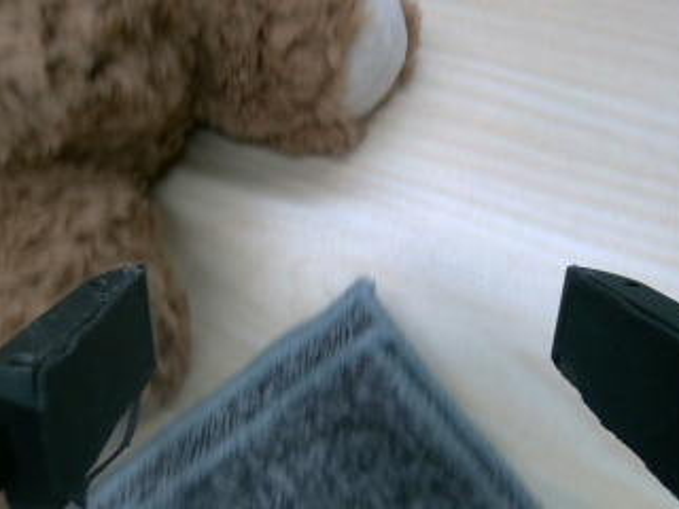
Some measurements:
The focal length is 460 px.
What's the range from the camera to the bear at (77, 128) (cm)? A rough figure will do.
13

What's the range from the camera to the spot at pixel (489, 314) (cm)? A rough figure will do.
16

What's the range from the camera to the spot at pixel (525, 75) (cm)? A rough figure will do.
21

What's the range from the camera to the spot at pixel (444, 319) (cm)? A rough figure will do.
16

